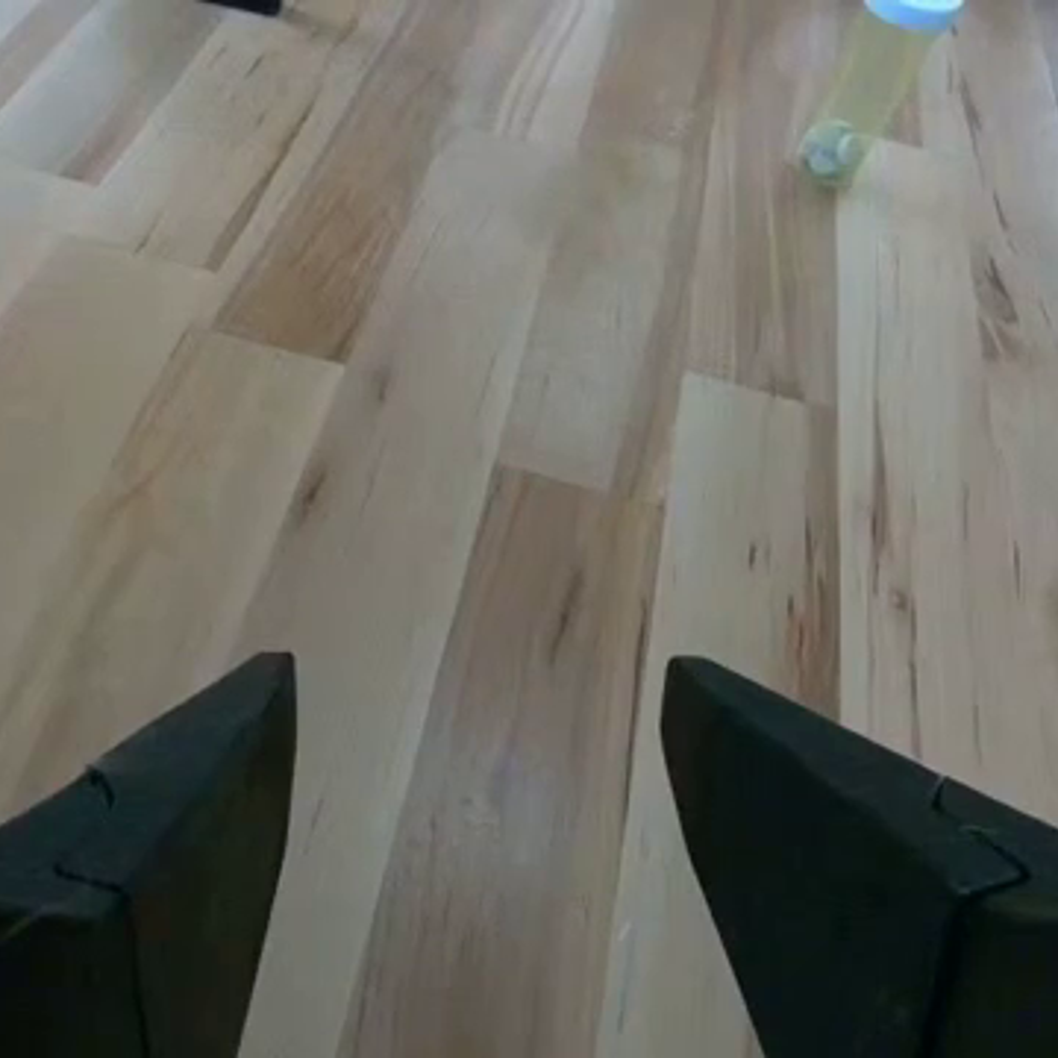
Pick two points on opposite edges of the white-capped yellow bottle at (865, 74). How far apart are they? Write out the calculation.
Physical span ≈ 2.3 cm
Edge pixels: (842, 59), (904, 99)
Span in the image = √((904 − 842)² + (99 − 59)²) = 74 px
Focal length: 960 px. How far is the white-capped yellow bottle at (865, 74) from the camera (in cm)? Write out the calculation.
Depth = focal length × physical span ÷ span in the image = 960 × 2.3 ÷ 74 = 29.8 cm
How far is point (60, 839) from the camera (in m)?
0.063
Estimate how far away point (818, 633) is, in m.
0.219
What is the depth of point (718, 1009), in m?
0.173
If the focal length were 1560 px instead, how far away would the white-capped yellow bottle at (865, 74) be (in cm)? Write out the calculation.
Depth = focal length × physical span ÷ span in the image = 1560 × 2.3 ÷ 74 = 48.5 cm
